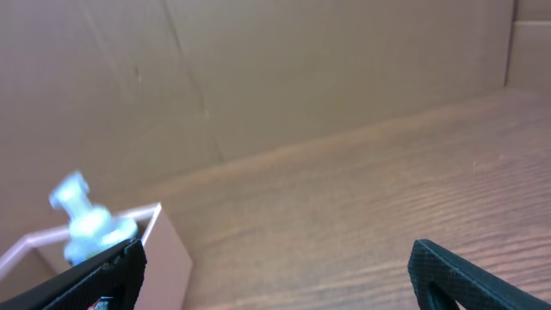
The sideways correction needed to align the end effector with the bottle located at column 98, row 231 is 0.19 m left.
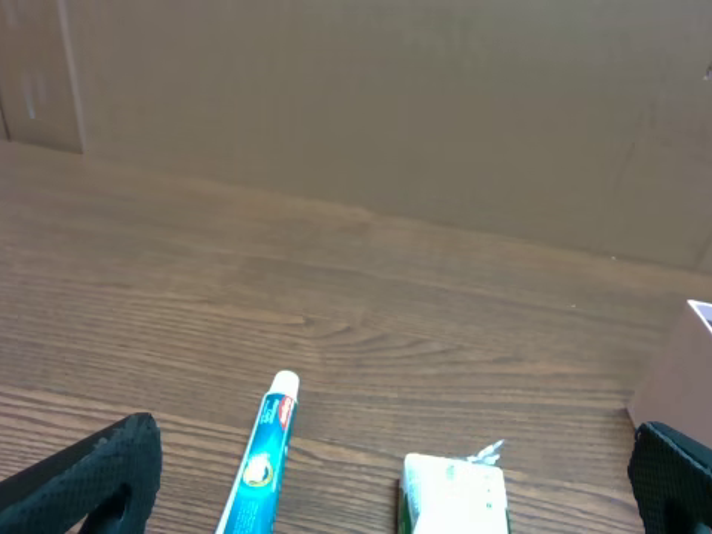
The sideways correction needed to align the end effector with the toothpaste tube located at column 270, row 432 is 0.07 m left.
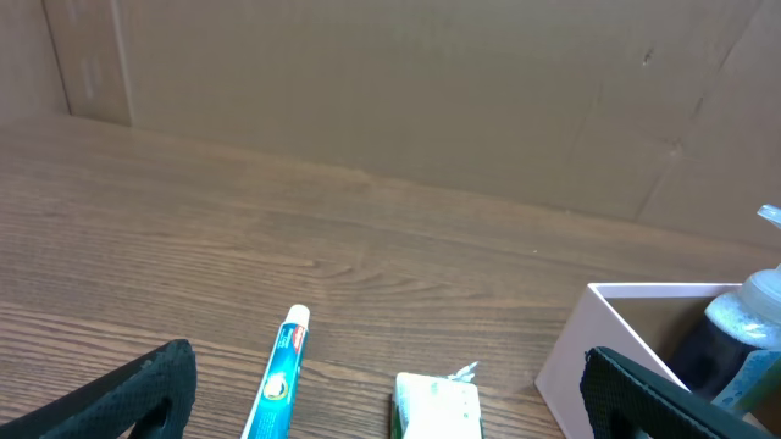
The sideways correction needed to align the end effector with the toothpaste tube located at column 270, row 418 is 0.07 m left.
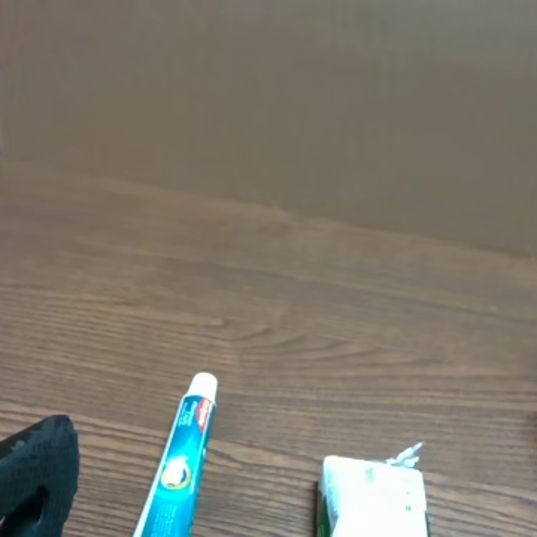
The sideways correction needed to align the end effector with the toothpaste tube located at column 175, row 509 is 0.07 m left.
